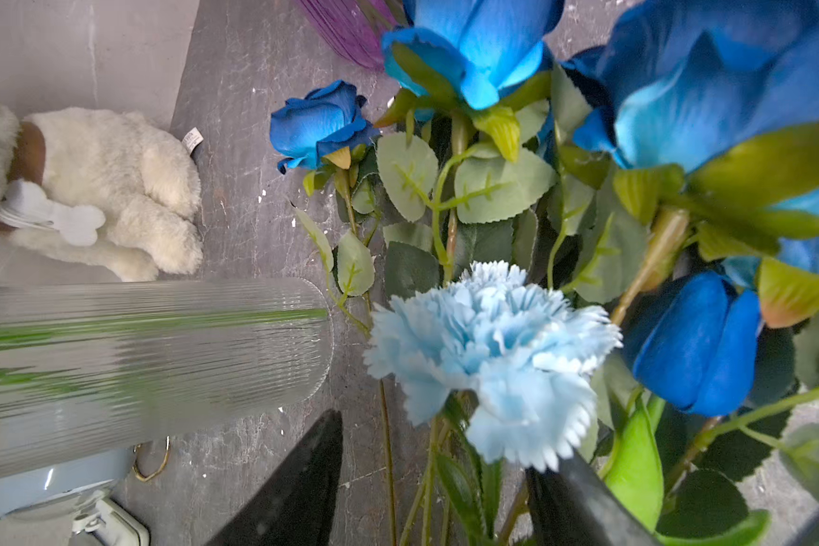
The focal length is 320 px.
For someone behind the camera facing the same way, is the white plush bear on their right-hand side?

no

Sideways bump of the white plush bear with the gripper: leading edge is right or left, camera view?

left

